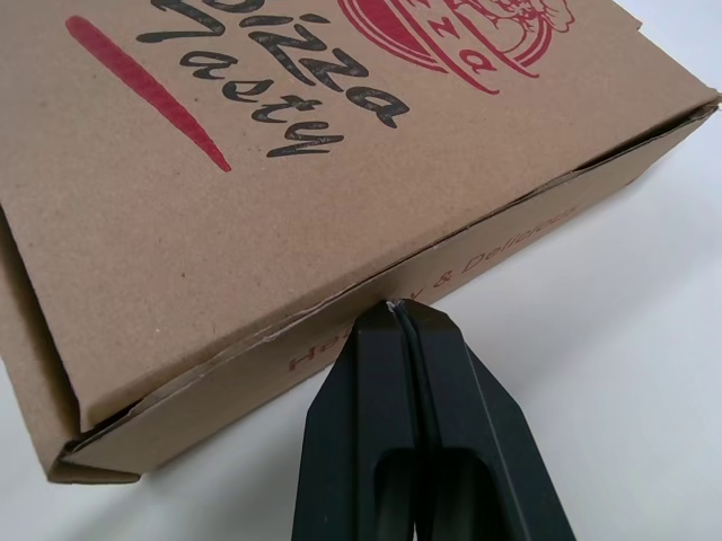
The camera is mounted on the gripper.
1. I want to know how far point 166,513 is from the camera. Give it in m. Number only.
0.100
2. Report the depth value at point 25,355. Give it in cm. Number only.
6.6
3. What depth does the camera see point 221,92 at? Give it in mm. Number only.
92
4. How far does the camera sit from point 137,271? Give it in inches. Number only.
2.8
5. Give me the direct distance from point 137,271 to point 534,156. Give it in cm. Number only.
8.6
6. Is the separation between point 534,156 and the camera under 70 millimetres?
No.
